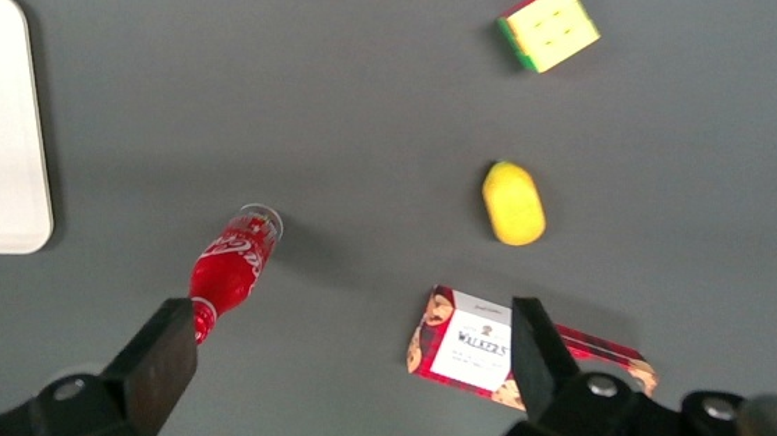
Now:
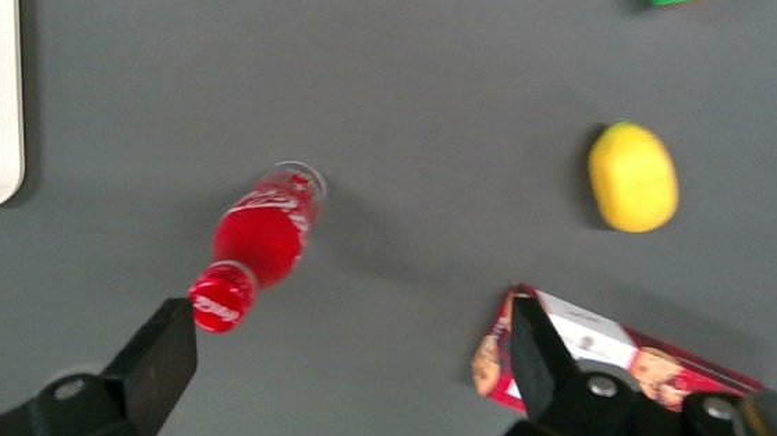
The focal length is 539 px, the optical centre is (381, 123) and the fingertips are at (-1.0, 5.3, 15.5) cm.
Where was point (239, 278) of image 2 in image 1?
[203, 310]
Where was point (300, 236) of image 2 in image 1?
[253, 270]
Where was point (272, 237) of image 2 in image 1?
[231, 275]
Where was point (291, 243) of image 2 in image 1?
[247, 276]
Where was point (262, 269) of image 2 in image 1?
[223, 299]
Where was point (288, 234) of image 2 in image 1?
[244, 270]
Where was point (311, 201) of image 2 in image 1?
[266, 238]
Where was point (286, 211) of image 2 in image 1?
[242, 253]
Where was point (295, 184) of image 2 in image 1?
[253, 226]
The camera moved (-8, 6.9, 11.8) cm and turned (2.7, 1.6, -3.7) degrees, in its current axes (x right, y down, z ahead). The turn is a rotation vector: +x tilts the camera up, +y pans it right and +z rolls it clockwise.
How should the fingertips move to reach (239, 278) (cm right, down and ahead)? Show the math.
Match in image 1: (203, 310)
Lens distortion: small
Corrected for the turn = (203, 310) rotated by (-2.7, -1.6, 3.7) degrees = (170, 328)
Shift in x = 170 − 239 = -69 px
Pixels from centre = 170 − 381 = -211 px
Depth = (focal length × move right − pixels from centre × move ahead) / shift = (539 × (-8) − (-211) × 11.8) / (-69) = (-4312 − (-2489.8)) / (-69) = -1822.2 / (-69) = 26.4 cm
Right of the camera = (x − centre x) × depth / focal length = (239 − 381) × 26.4 / 539 = -7.0 cm
Down from the camera = (y − centre y) × depth / focal length = (278 − 123) × 26.4 / 539 = 7.6 cm
Offset = (right, down, depth) − fingertips = (-7.0, 7.6, 26.4) − (-1.0, 5.3, 15.5) = (-6.0, 2.3, 10.9) cm
Between the fingers? no
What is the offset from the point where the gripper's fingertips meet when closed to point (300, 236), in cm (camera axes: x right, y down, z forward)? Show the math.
Match in image 1: (253, 270)
Lens distortion: small
Corrected for the turn = (253, 270) rotated by (-2.7, -1.6, 3.7) degrees = (225, 290)
Shift in x = 225 − 300 = -75 px
Pixels from centre = 225 − 381 = -156 px
Depth = (focal length × move right − pixels from centre × move ahead) / shift = (539 × (-8) − (-156) × 11.8) / (-75) = (-4312 − (-1840.8)) / (-75) = -2471.2 / (-75) = 32.9 cm
Right of the camera = (x − centre x) × depth / focal length = (300 − 381) × 32.9 / 539 = -4.9 cm
Down from the camera = (y − centre y) × depth / focal length = (236 − 123) × 32.9 / 539 = 6.9 cm
Offset = (right, down, depth) − fingertips = (-4.9, 6.9, 32.9) − (-1.0, 5.3, 15.5) = (-3.9, 1.6, 17.4) cm
Between the fingers? no
